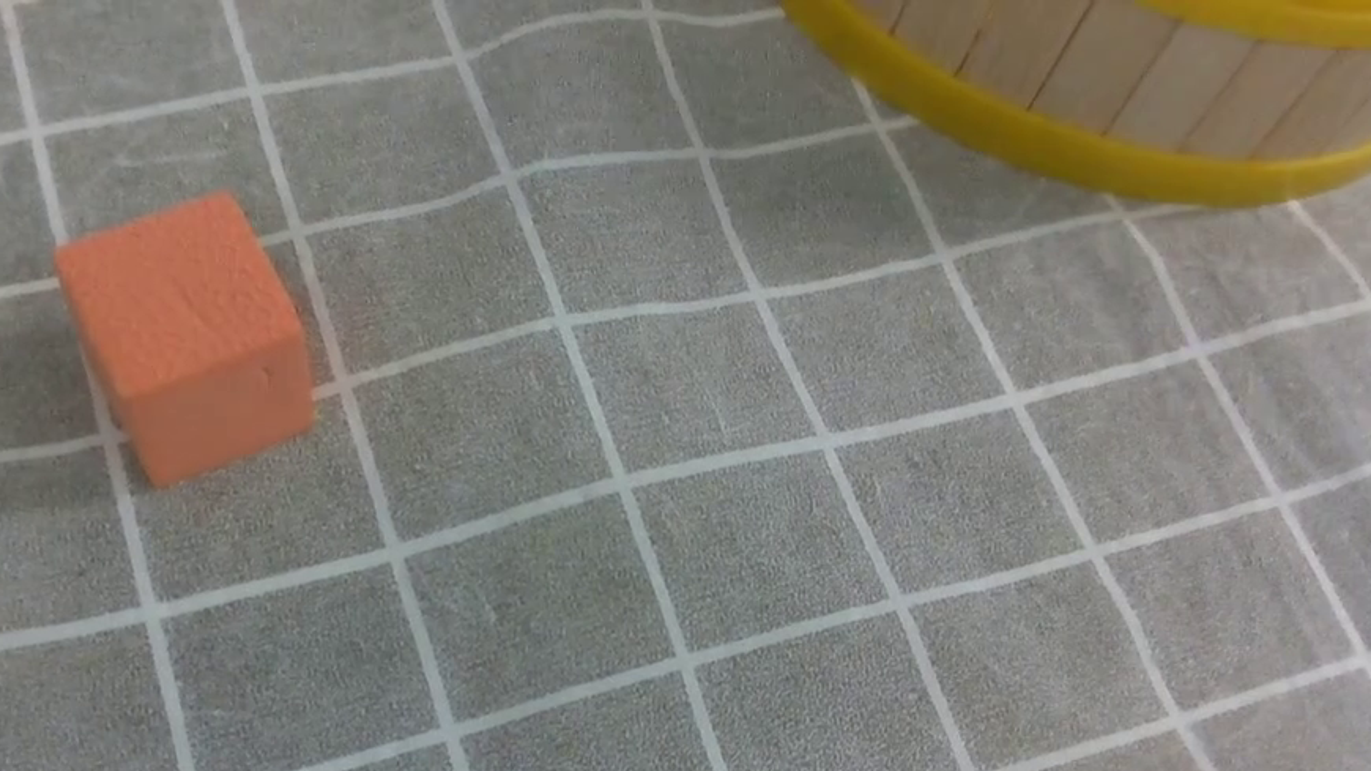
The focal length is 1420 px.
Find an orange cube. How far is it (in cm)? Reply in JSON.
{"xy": [183, 309], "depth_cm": 26.0}
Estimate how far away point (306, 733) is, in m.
0.268
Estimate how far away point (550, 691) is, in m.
0.278
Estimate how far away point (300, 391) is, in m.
0.281
